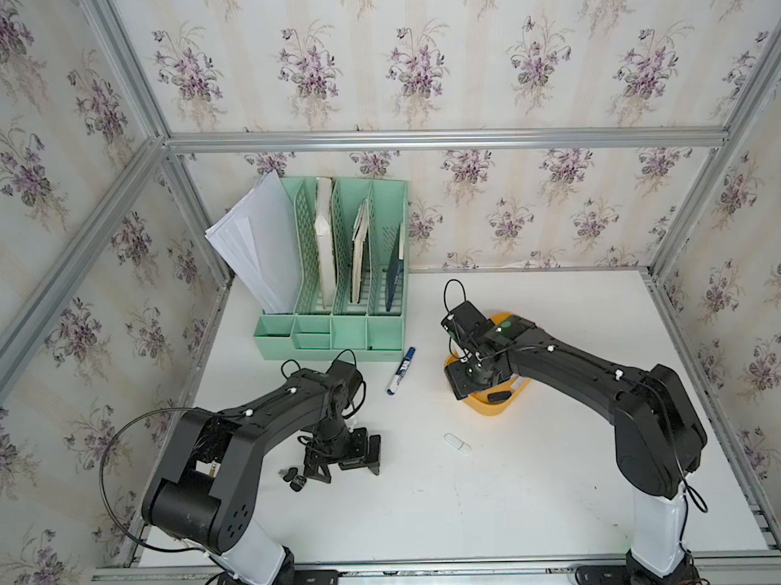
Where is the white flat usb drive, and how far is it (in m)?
(507, 444), 0.923 m
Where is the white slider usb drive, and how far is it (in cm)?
(422, 492), 85.9 cm
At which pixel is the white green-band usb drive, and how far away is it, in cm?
(463, 430), 93.0 cm
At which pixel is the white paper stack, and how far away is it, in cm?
(259, 237), 97.1 cm
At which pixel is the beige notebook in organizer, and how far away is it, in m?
(361, 224), 1.030 m
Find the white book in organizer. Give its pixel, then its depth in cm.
(325, 221), 94.5 cm
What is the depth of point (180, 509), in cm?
45.3
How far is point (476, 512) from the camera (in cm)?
83.8
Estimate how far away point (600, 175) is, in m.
1.069
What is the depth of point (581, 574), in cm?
76.2
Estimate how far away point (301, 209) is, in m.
1.051
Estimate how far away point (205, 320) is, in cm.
117.6
